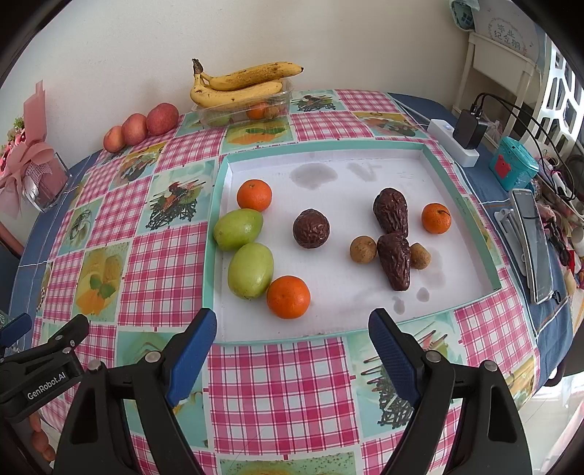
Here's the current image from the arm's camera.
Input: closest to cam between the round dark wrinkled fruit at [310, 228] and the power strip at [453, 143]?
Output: the round dark wrinkled fruit
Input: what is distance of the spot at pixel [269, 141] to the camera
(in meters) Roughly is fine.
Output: around 0.31 m
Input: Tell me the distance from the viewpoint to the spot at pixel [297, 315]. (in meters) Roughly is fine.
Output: around 0.17 m
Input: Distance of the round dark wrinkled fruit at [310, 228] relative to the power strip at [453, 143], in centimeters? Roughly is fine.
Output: around 33 cm
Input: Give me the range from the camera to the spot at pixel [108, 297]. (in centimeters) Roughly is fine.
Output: around 21 cm
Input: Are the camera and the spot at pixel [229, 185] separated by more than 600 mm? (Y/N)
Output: N
